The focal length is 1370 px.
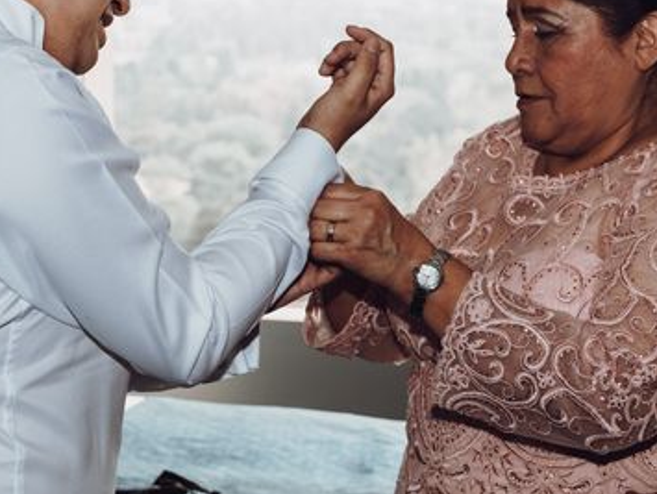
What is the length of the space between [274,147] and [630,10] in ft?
8.04

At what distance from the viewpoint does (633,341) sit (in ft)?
4.86

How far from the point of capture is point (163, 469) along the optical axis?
2.71 m

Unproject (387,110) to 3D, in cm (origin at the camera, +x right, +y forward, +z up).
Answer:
(17, 389, 39)

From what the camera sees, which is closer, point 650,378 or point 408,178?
point 650,378

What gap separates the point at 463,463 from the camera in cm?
167

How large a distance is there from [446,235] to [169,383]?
20.5 inches

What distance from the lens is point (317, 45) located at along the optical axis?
394 cm

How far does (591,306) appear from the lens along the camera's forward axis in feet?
5.11

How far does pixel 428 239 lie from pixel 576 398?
13.0 inches

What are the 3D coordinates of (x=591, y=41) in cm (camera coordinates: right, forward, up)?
(32, 167, 25)

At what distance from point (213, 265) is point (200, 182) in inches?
107

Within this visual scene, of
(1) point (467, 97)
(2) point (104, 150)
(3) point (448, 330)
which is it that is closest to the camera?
(2) point (104, 150)

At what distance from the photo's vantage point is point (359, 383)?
3.87 meters

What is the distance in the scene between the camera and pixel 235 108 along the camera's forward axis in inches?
158

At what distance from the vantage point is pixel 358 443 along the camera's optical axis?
2.94 meters

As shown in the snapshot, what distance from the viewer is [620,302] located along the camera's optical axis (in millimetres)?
1499

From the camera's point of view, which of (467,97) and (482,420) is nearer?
(482,420)

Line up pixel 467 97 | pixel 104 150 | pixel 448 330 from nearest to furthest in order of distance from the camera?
1. pixel 104 150
2. pixel 448 330
3. pixel 467 97

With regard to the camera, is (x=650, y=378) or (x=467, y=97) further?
(x=467, y=97)

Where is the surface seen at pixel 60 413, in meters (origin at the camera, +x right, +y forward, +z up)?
(-0.26, 1.36, -0.16)

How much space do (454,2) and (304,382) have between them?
1145 mm

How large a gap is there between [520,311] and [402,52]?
2418 mm
